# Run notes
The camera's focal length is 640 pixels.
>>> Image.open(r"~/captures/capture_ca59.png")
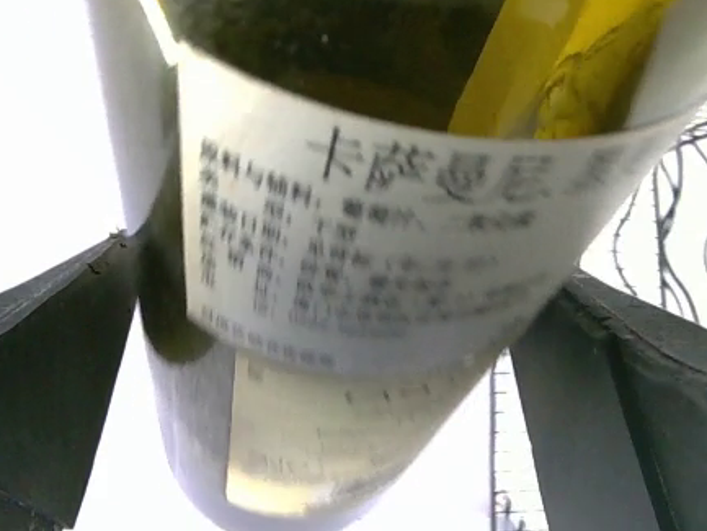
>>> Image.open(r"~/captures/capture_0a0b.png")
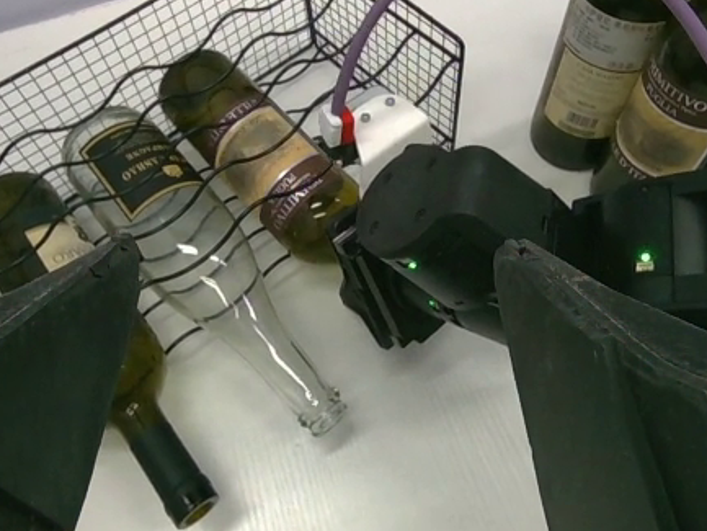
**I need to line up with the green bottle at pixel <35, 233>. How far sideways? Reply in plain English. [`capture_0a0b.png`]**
For the fingers to line up with the green bottle at pixel <35, 233>, the hand should shift 217 mm left.

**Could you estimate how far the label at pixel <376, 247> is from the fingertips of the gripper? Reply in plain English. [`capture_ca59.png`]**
The label at pixel <376, 247> is located 82 mm from the end effector's fingertips.

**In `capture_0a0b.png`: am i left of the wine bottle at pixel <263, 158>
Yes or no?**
no

